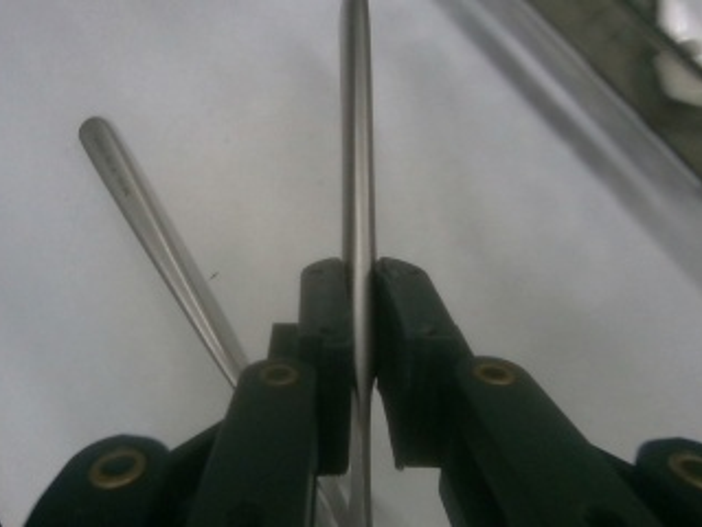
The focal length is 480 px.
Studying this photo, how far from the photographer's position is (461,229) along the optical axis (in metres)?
0.165

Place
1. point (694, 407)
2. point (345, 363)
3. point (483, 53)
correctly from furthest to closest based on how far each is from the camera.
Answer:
point (483, 53)
point (694, 407)
point (345, 363)

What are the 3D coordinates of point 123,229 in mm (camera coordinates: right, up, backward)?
(-86, 13, -174)

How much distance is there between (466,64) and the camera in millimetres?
174

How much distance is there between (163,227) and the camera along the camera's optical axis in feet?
0.567

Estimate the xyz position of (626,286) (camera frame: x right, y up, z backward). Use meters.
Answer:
(0.088, -0.007, -0.159)

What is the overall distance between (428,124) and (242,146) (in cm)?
6.8

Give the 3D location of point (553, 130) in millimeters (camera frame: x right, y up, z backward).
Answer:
(69, 46, -169)

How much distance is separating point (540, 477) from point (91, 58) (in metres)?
0.213

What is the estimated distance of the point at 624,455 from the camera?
151 mm

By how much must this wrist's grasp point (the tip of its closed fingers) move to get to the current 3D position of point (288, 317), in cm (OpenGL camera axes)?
(-2.3, -1.2, -5.2)

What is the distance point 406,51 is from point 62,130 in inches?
5.45

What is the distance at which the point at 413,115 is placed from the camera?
0.567ft

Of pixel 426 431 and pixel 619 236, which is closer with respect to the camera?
pixel 426 431

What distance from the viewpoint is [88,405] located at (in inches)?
6.47

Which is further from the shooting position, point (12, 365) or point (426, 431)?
point (12, 365)

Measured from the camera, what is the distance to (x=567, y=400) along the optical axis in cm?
15.5

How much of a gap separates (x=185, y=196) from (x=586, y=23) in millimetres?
147

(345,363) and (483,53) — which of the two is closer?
(345,363)

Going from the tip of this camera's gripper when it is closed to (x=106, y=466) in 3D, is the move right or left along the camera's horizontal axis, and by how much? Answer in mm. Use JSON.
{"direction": "left", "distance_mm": 29}

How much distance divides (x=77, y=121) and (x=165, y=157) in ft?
0.138

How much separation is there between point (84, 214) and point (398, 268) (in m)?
0.139

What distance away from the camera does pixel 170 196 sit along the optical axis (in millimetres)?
175

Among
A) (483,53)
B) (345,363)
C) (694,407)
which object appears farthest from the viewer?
(483,53)

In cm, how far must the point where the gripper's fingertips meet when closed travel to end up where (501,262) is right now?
7.0

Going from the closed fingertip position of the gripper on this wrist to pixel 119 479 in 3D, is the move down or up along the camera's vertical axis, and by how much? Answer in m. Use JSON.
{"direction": "down", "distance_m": 0.018}

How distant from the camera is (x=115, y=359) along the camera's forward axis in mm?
166
